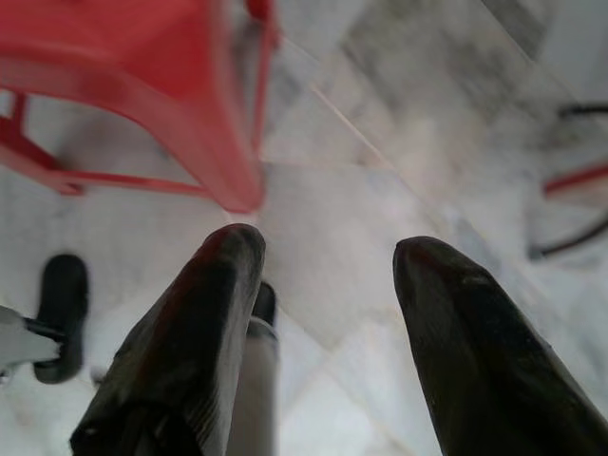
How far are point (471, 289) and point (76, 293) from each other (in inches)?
26.33

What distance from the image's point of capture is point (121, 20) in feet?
0.644

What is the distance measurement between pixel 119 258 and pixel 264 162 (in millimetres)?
286

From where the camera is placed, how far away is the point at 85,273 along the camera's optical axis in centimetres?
61.7

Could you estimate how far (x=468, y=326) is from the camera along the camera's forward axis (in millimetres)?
63

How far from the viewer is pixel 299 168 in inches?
26.07

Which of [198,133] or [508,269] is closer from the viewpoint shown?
[198,133]

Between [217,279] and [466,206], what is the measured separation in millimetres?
695

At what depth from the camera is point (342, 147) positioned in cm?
67.3

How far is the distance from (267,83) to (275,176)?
0.537 ft

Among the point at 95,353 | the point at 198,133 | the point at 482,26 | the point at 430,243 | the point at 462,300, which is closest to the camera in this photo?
the point at 462,300

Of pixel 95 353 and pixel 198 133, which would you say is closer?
pixel 198 133

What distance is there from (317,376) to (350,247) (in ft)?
0.738

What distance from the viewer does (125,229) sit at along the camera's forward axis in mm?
626

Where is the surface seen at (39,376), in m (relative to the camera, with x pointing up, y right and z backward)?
(-0.235, -0.402, -0.582)

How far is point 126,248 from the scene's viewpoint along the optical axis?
0.625 m

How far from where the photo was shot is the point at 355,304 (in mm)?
659

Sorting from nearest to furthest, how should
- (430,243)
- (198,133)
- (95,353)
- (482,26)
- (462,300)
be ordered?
(462,300) → (430,243) → (198,133) → (95,353) → (482,26)

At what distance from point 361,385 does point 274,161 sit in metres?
0.410

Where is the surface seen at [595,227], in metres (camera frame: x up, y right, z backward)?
(-0.007, 0.450, -0.586)

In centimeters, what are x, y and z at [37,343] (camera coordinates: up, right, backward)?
(-16.8, -36.9, -53.0)

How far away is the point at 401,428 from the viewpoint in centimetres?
65.5

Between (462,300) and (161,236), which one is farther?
(161,236)
